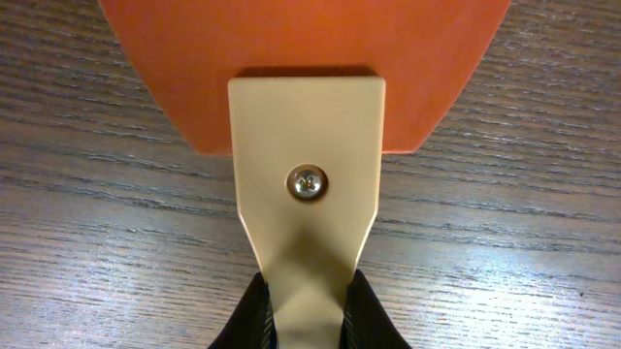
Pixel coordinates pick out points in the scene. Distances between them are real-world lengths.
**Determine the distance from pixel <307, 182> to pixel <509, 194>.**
66 mm.

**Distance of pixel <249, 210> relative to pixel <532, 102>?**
83 mm.

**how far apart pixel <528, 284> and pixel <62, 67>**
155 mm.

